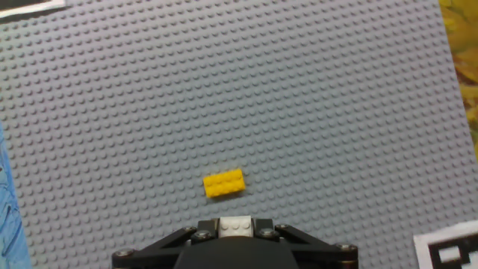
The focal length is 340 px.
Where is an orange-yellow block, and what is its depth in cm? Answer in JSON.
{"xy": [224, 183], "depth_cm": 27.5}
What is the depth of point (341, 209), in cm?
28.4
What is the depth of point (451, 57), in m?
0.292
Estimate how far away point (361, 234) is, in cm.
28.6
